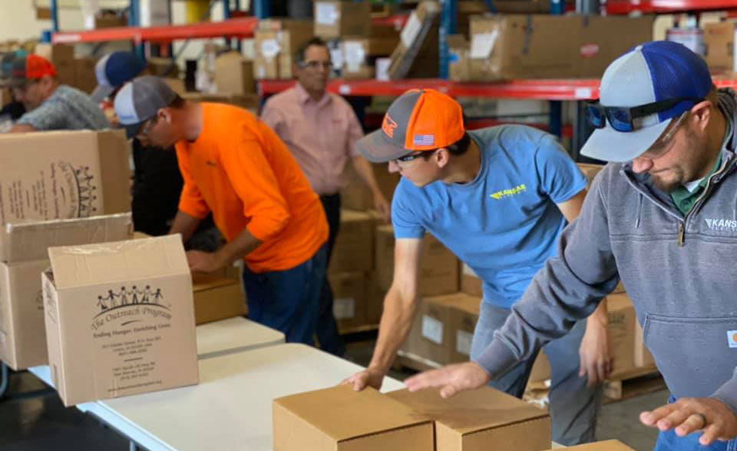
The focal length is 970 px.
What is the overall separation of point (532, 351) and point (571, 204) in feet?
1.88

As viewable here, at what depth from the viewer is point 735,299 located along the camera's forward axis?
1.67 m

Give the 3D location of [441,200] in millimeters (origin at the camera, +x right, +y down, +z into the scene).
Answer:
(191, -64, 2543)

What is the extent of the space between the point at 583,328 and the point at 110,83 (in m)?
3.01

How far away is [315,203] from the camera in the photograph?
11.5 ft

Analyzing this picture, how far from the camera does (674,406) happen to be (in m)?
1.48

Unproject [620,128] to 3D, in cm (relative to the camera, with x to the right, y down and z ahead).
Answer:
(42, -16, 163)

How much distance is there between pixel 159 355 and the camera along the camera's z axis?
248 centimetres

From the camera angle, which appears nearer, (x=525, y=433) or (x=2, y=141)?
(x=525, y=433)

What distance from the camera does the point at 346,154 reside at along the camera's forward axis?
5.16 meters

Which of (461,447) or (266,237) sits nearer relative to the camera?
(461,447)

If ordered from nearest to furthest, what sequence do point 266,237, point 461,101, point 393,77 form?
1. point 266,237
2. point 393,77
3. point 461,101

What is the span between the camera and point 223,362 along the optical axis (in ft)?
9.00

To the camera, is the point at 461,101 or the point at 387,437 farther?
the point at 461,101

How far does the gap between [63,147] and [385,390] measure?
1.28m

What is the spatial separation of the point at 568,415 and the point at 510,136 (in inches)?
31.8

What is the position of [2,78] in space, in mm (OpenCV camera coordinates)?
(-1816, -728, 4840)

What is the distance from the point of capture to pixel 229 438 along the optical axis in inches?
85.0

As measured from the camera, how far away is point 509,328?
2002mm

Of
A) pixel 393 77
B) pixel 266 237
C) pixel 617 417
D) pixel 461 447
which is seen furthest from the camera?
pixel 393 77

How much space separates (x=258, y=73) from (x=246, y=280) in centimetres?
277

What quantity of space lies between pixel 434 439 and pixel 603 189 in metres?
0.58

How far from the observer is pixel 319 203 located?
3568mm
